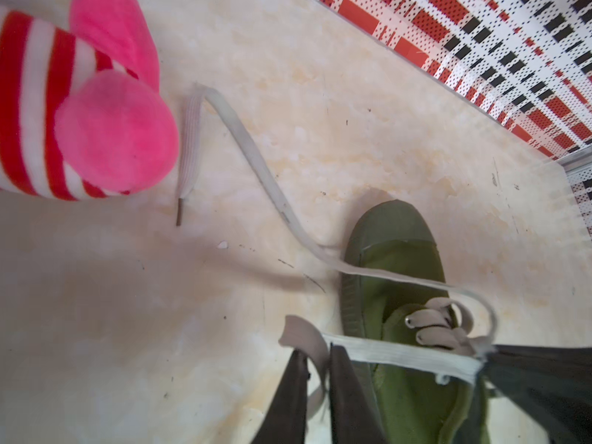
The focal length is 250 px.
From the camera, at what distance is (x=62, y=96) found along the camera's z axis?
10.2 cm

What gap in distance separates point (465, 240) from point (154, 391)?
33.7 cm

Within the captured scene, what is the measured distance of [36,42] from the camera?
0.341 ft

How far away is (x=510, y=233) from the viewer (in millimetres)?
356

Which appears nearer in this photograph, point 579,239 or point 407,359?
point 407,359

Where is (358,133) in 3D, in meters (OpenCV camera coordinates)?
(0.072, -0.093, 0.274)

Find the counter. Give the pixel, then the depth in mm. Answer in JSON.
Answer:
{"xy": [73, 308], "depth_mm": 139}

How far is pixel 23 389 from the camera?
0.408ft

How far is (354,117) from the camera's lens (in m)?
0.280

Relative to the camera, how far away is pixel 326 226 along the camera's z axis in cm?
21.7

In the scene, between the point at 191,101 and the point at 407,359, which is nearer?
the point at 407,359

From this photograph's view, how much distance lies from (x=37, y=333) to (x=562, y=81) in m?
0.770

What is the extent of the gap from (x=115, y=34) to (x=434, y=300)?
236 mm

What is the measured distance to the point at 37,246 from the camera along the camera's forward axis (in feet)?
0.461

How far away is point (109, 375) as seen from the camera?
13.6 cm

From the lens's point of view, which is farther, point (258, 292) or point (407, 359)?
point (258, 292)

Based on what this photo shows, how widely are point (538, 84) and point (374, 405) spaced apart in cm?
63.3

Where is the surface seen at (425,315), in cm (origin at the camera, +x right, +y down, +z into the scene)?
(8.7, 5.8, 16.0)
